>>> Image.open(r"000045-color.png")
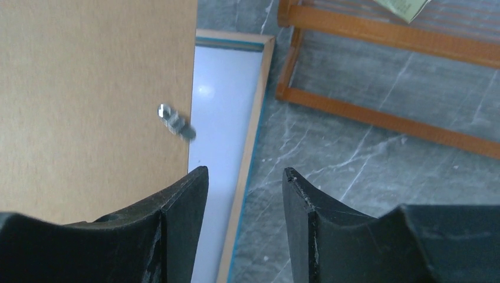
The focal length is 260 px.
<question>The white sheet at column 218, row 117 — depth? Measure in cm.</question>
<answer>41.9</answer>
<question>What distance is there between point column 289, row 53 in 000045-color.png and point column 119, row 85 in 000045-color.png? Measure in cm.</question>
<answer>31.7</answer>
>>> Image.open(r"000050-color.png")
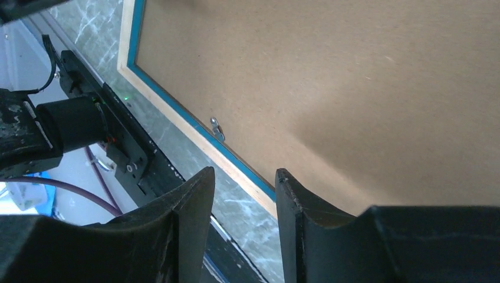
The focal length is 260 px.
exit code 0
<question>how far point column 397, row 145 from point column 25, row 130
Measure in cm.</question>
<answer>33.1</answer>
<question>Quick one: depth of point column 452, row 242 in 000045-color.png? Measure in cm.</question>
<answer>3.1</answer>
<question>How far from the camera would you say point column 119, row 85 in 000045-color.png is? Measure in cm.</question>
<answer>10.6</answer>
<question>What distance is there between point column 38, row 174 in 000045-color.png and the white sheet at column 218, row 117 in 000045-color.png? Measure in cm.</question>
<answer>31.8</answer>
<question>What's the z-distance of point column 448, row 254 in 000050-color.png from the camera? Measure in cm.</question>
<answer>3.0</answer>
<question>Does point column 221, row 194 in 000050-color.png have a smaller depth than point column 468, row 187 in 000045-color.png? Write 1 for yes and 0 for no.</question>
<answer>1</answer>
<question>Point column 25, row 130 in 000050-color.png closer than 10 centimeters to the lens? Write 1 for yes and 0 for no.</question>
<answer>0</answer>
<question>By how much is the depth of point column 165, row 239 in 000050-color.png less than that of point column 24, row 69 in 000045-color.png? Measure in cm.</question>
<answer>3.6</answer>
